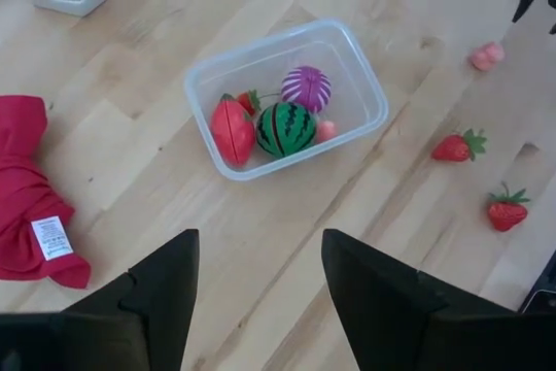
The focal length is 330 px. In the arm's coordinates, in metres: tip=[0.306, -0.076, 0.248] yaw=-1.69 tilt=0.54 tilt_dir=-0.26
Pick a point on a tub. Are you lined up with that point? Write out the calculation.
Tub: pixel (285, 95)
Going straight down, the gripper lands at: (224, 250)
Error right in the image ≈ 0.066 m
Error up in the image ≈ 0.168 m
Image right, in the arm's axes = (cos(yaw), sin(yaw)) = (cos(-1.69), sin(-1.69)) = (-0.119, -0.993)
Image up, in the arm's axes = (-sin(yaw), cos(yaw)) = (0.993, -0.119)
Move = error right * image right + error up * image up = 0.066 * (-0.119, -0.993) + 0.168 * (0.993, -0.119) = (0.159, -0.086) m
New position = tip + move = (0.306, -0.076) + (0.159, -0.086) = (0.465, -0.162) m
Distance to move = sqrt(0.159^2 + (-0.086)^2) = 0.181 m
Lined up (within 0.02 m)? 0.181 >= 0.02, so no
